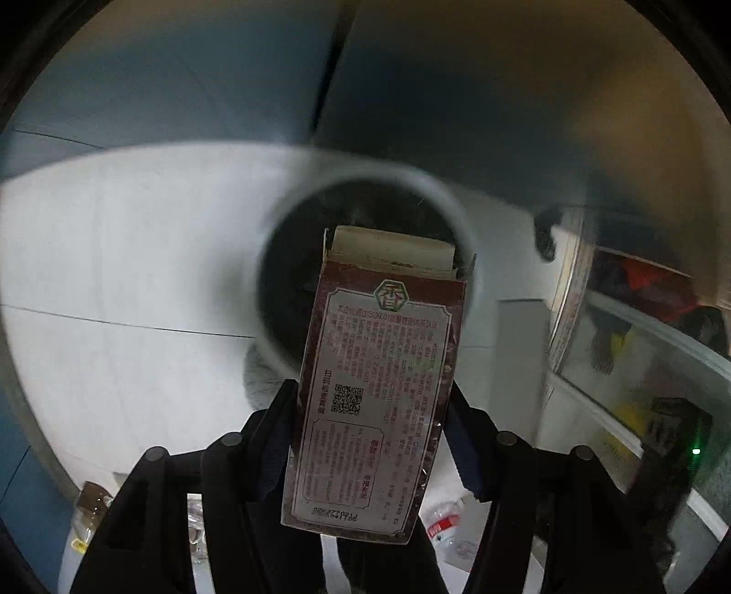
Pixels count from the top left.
**From this vantage point, how far off is the surface at column 165, row 432?**
50.5 centimeters

**Which would the camera see as farther away: the surface at column 583, row 453 or the surface at column 290, row 179?**
the surface at column 290, row 179

**Need the farther of the surface at column 522, row 226 and the surface at column 338, row 378 from the camera.**
the surface at column 522, row 226

**What's the distance from my viewpoint to the surface at column 422, row 286?**
9.9 centimeters

**How far from the camera would you say the surface at column 411, row 382 is?**
9.3 centimeters

